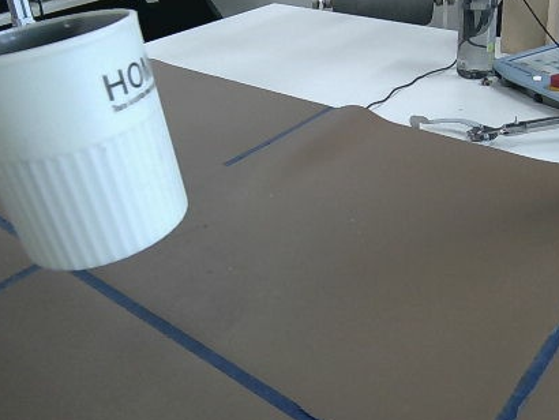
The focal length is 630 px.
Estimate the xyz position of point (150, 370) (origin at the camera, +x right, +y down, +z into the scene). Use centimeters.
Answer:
(-8.9, 11.1, 45.7)

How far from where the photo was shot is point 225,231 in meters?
0.601

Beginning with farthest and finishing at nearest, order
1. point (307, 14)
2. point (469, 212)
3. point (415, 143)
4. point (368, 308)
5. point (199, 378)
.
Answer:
point (307, 14), point (415, 143), point (469, 212), point (368, 308), point (199, 378)

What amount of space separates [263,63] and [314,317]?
3.071ft

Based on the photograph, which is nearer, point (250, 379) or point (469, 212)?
point (250, 379)

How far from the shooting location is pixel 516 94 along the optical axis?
1.065 m

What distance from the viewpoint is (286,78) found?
123.8cm

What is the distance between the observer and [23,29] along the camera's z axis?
0.351 m

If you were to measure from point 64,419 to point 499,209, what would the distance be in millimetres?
400

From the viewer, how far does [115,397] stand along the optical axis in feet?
1.444

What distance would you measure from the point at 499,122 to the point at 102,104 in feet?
2.624

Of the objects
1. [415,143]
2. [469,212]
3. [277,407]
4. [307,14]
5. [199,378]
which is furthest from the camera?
[307,14]

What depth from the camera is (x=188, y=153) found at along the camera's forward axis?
29.58 inches

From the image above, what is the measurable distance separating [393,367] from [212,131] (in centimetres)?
45.0

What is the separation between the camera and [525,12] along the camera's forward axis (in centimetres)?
118.3

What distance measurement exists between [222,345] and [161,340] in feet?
0.155

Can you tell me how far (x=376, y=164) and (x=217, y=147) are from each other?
0.197 metres

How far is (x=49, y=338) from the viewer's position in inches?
19.62

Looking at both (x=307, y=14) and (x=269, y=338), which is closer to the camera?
(x=269, y=338)

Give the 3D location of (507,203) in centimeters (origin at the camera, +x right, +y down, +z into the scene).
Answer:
(21.8, -0.5, 58.8)

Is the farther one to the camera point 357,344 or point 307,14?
point 307,14

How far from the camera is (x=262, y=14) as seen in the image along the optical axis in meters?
1.684

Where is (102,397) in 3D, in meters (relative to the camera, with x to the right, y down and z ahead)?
(-0.116, 0.124, 0.440)
